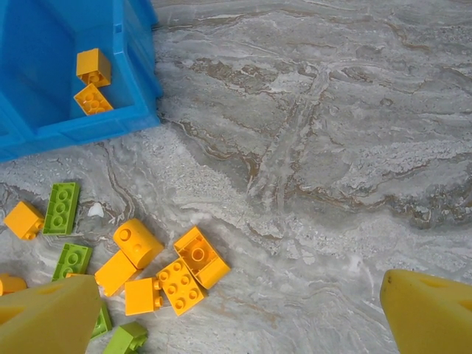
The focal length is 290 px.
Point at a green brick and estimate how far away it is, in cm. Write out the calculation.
Location: (64, 193)
Endpoints: (56, 234), (67, 183)
Apparent size = √((67 - 56)² + (234 - 183)²) = 52 px
Real size ≈ 6.4 cm
Depth = focal length × real size / apparent size = 290 × 6.4 / 52 = 35.7 cm
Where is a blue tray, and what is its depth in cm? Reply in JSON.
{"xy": [43, 32], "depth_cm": 38.3}
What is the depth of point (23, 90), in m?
0.329
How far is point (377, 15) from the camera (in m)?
0.388
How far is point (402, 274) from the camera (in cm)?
8.4
